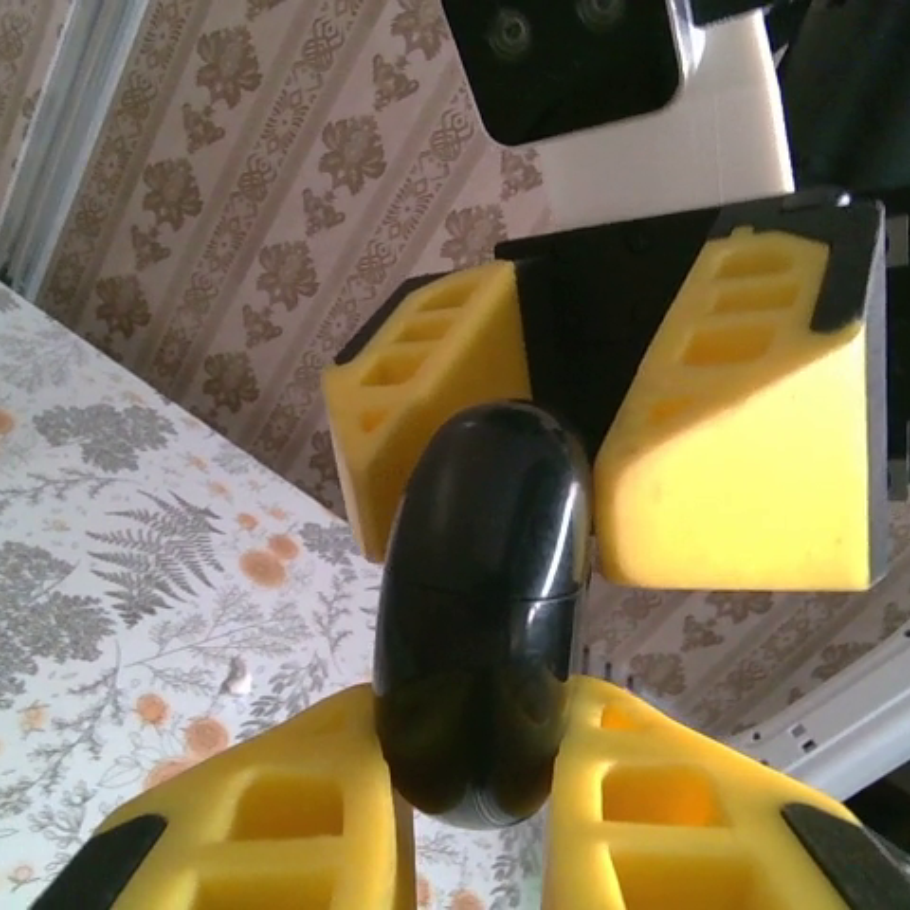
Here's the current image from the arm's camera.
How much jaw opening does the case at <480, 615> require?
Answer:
Approx. 0.019 m.
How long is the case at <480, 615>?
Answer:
Approx. 0.043 m.
